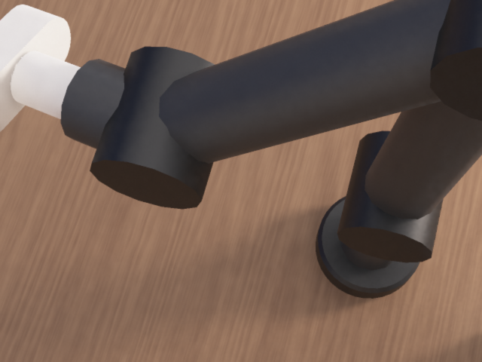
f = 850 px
**In terms of depth, which comes first from the camera: the spot at (277, 1) or the spot at (352, 283)?**
The spot at (352, 283).

**Please compare the spot at (275, 125) and the spot at (42, 73) and say which is nearer to the camera.**
The spot at (275, 125).

**Looking at this photo, what's the depth of the spot at (86, 93), in m?**
0.62 m.

**From the camera's point of view, is the spot at (0, 10) or the spot at (144, 110) farther away?**
The spot at (0, 10).

**Length of the straight line joining the spot at (275, 125) and the spot at (0, 10), in m?**
0.60 m.

**Find the distance between the spot at (352, 283) and the spot at (42, 73). [m]**
0.40 m.

